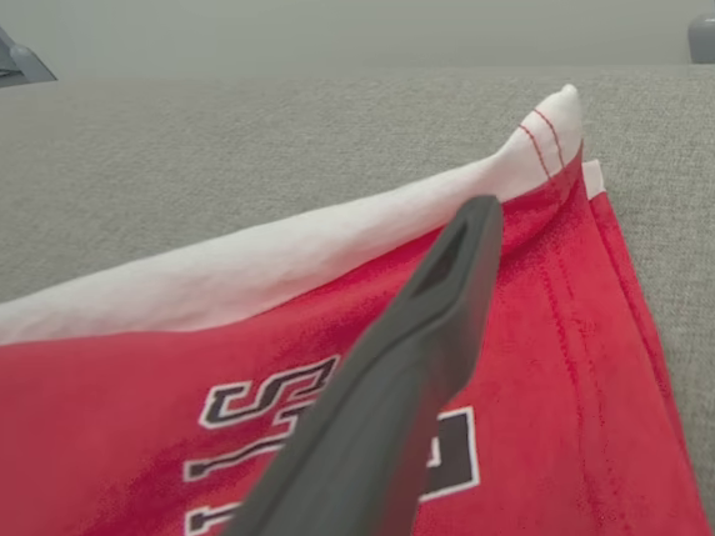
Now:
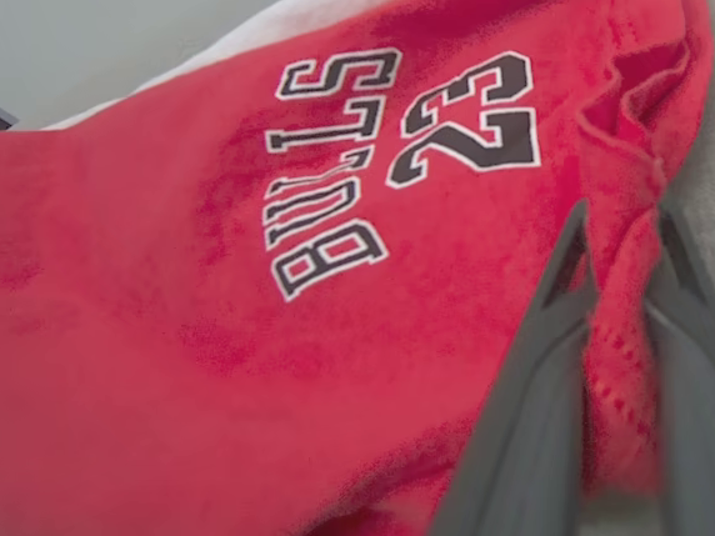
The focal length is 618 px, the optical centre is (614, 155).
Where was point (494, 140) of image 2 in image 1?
moved
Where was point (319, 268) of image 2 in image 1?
out of view
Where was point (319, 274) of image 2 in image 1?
out of view
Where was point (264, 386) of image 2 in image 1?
out of view
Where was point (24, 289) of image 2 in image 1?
out of view
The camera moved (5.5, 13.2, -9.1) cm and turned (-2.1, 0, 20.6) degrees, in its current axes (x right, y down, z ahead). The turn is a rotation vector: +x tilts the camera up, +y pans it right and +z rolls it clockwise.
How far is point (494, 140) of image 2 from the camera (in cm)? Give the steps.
Match in image 1: it moved, so can't triangulate
Depth ≈ 12.2 cm
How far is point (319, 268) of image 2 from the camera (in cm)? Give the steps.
Match in image 1: out of view, so can't triangulate
Depth ≈ 11.9 cm
